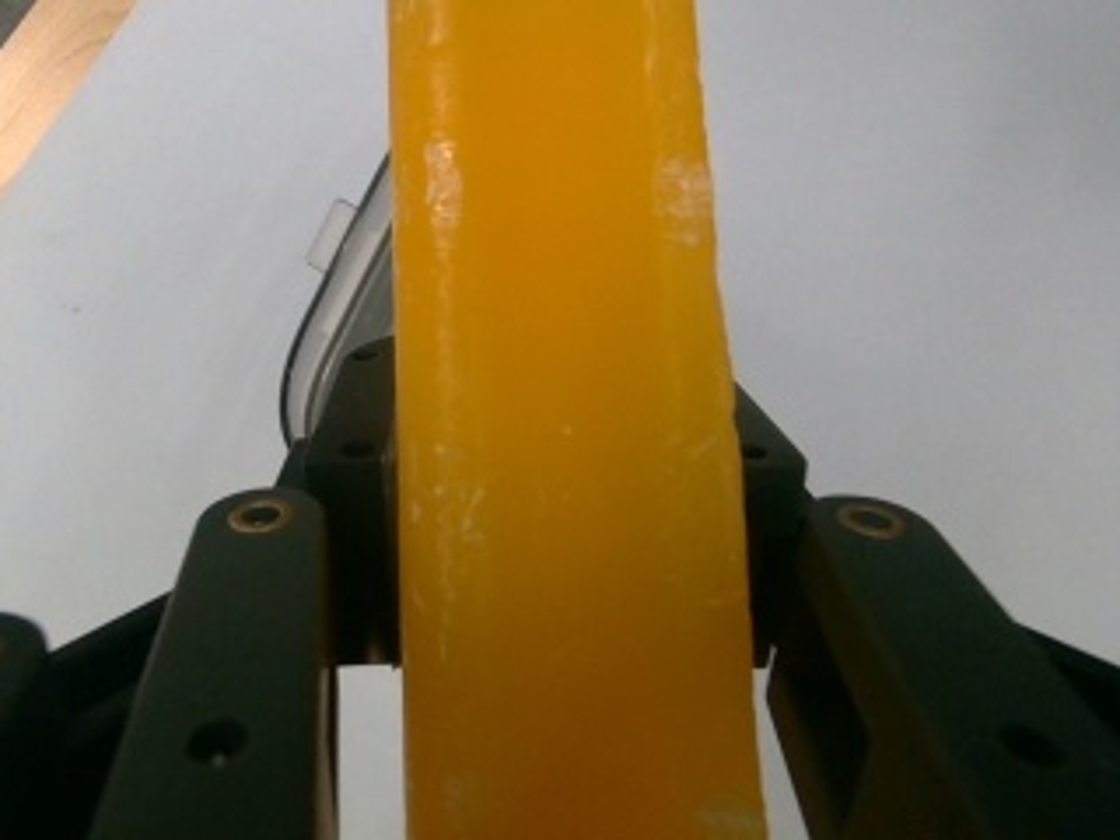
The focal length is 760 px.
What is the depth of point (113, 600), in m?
0.245
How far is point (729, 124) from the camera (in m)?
0.266
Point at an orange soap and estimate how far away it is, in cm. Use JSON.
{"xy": [572, 530], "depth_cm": 7.2}
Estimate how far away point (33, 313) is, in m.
0.273
